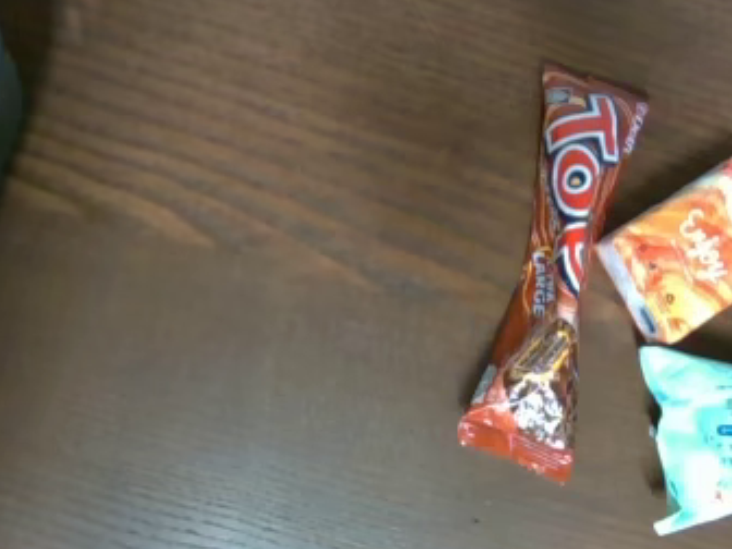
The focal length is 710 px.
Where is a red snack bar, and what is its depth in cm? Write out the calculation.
Location: (519, 419)
Opposite edges: (512, 459), (602, 82)
Apparent size = √((602 − 512)² + (459 − 82)²) = 388 px
True size ≈ 16.9 cm
Distance = focal length × true size ÷ apparent size = 710 × 16.9 ÷ 388 = 30.9 cm
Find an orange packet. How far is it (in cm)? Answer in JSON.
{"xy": [689, 258], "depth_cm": 29.8}
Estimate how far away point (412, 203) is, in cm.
32.2
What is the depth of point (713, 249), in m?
0.30
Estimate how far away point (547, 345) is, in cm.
29.4
